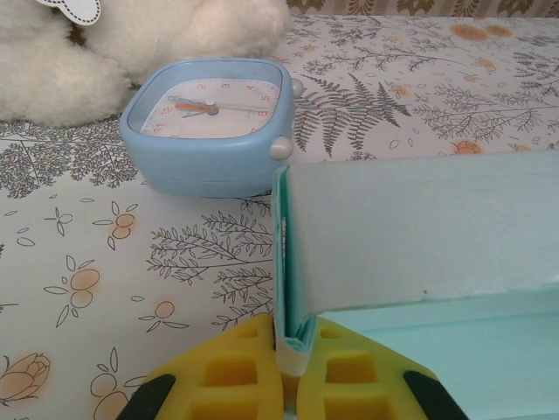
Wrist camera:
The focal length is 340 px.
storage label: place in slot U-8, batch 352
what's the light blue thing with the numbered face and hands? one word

clock

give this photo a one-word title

gripping

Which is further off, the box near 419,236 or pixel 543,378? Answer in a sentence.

I think pixel 543,378.

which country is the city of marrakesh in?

morocco

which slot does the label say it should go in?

it should go in slot U-8.

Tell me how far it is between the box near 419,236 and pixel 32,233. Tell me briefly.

19.4cm

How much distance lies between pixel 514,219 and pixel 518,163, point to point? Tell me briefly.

roughly 1.9cm

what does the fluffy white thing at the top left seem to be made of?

soft plush fabric

